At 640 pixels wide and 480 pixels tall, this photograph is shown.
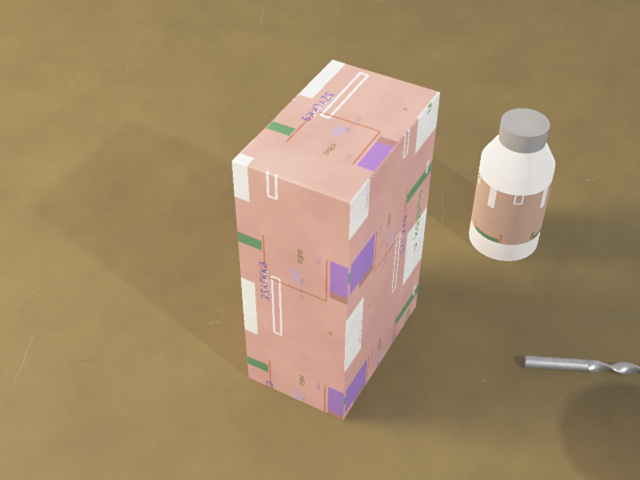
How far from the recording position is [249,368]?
21.36 inches

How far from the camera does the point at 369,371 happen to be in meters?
0.543

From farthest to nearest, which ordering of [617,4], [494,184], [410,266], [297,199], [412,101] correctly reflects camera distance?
[617,4] → [494,184] → [410,266] → [412,101] → [297,199]

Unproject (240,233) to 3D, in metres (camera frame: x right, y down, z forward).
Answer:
(-0.040, -0.003, 0.468)

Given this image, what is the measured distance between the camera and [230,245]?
2.078 ft

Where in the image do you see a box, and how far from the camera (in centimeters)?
(333, 231), 43.2 centimeters

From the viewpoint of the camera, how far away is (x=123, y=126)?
0.733 metres

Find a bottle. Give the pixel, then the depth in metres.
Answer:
(513, 187), 0.580 metres

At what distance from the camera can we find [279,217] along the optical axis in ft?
1.459

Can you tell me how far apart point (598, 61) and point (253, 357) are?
452 mm

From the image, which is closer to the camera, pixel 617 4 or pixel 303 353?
pixel 303 353

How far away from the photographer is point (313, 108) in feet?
1.532

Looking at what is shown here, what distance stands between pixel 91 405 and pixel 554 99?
45.2 centimetres

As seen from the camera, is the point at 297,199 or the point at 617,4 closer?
the point at 297,199

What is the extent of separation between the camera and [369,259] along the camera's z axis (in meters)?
0.468

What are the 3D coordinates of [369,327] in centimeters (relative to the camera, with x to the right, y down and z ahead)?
(2.7, 4.9, 51.1)

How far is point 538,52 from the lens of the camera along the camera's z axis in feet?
2.676

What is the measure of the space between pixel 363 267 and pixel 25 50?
48.5 cm

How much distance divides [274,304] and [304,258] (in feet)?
0.155
